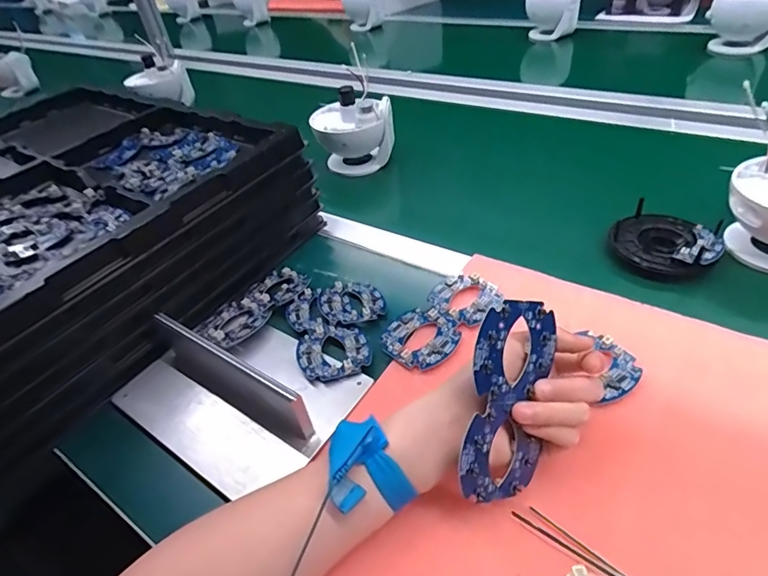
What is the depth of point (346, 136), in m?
0.665
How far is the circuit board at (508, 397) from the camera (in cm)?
29.4
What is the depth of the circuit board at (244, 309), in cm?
48.6
